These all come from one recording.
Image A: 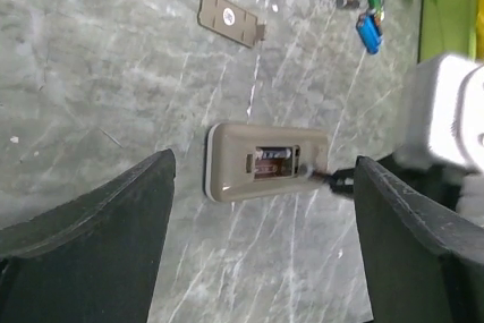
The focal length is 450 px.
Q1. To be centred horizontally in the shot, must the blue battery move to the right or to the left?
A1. Left.

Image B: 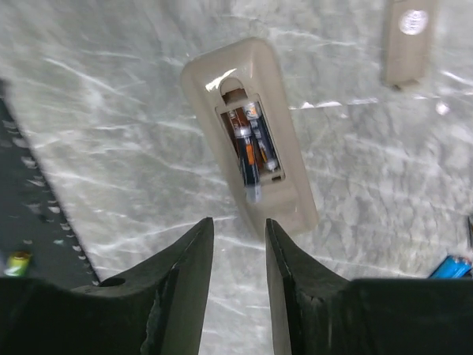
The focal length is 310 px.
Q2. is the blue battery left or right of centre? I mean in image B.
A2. Right.

